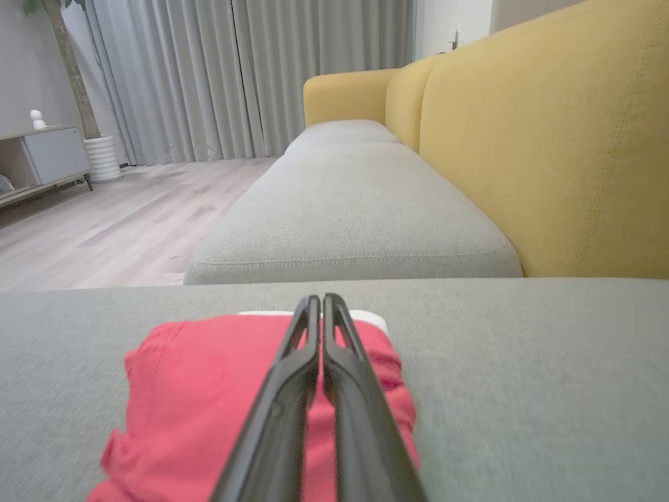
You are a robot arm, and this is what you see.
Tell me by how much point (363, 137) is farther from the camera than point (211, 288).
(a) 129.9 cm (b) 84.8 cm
a
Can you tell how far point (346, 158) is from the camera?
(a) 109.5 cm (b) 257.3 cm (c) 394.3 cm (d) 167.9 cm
a
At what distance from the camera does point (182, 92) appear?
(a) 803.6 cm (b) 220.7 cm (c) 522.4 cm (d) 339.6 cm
d
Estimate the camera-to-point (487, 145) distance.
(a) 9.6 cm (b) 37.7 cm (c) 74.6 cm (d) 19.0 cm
c
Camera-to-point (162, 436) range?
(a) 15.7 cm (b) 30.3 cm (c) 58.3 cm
a
